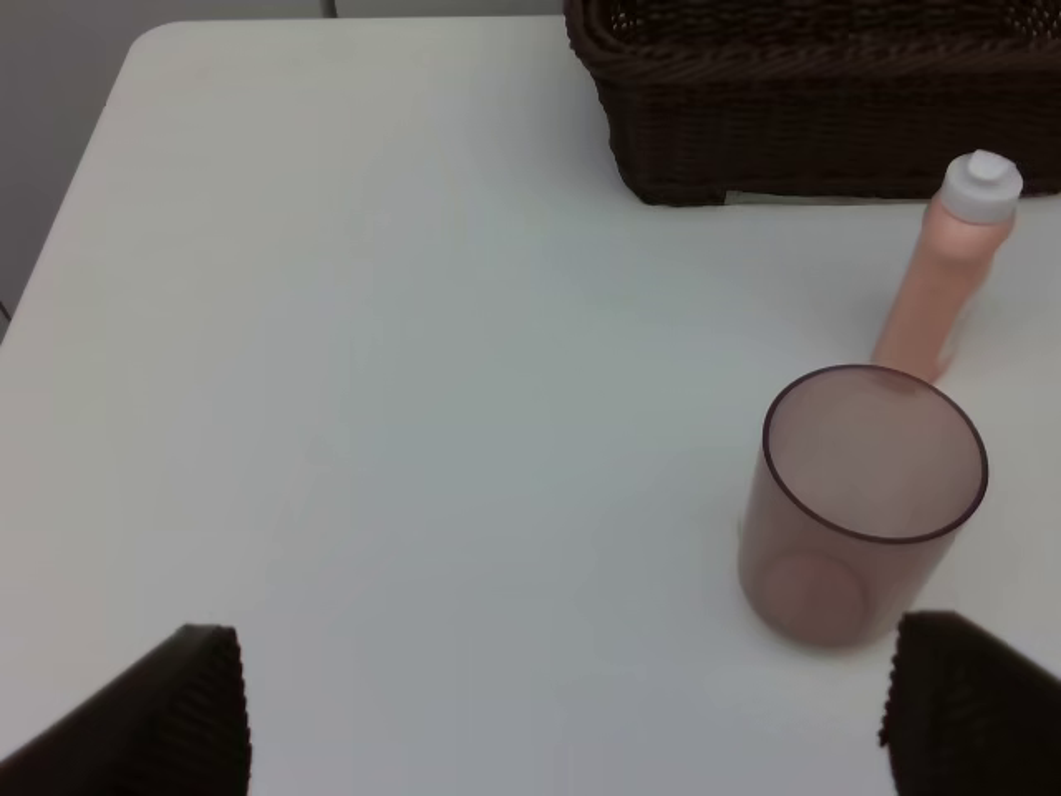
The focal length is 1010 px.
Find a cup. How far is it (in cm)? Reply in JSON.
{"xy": [866, 506], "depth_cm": 38.8}
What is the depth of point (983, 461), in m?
0.32
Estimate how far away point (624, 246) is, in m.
0.53
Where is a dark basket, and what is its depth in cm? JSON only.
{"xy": [829, 116], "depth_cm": 49.1}
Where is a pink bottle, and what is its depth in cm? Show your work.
Pixel: (949, 274)
Edge pixels: (913, 248), (982, 281)
Apparent size = √((982 − 913)² + (281 − 248)²) = 76 px
Actual size ≈ 3.0 cm
Depth = focal length × actual size ÷ apparent size = 1010 × 3.0 ÷ 76 = 39.9 cm
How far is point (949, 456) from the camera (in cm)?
34.2
